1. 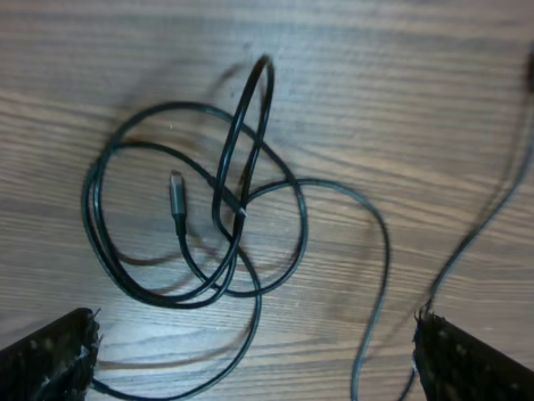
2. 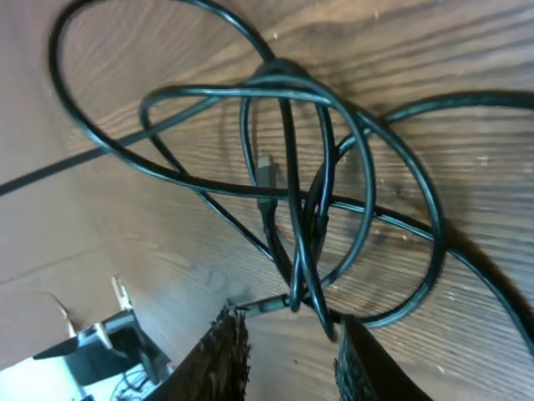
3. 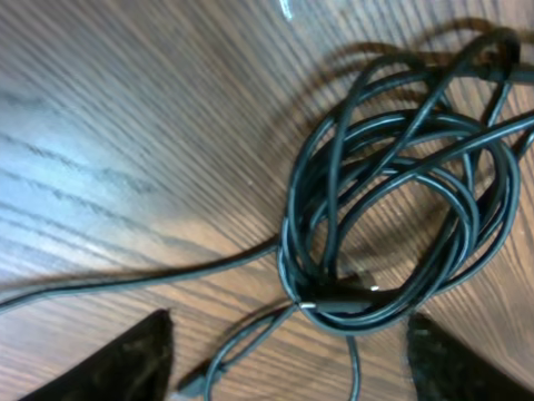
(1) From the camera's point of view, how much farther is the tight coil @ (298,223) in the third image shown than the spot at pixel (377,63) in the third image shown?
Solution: About 0.021 metres.
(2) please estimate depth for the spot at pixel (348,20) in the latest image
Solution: Depth: 0.123 metres.
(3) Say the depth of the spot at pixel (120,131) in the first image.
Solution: Approximately 0.250 metres.
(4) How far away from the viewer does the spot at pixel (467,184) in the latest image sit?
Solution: 0.160 metres from the camera.
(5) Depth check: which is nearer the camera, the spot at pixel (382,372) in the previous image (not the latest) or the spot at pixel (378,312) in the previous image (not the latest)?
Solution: The spot at pixel (382,372) in the previous image (not the latest) is closer.
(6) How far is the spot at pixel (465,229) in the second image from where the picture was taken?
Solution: Estimated at 0.123 metres.
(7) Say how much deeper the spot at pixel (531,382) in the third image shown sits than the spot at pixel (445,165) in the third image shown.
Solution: It's 0.167 metres farther away.
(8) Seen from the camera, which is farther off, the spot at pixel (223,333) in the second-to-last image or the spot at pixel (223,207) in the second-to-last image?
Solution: The farther one is the spot at pixel (223,207) in the second-to-last image.
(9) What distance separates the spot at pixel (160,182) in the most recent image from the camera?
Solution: Estimated at 0.148 metres.
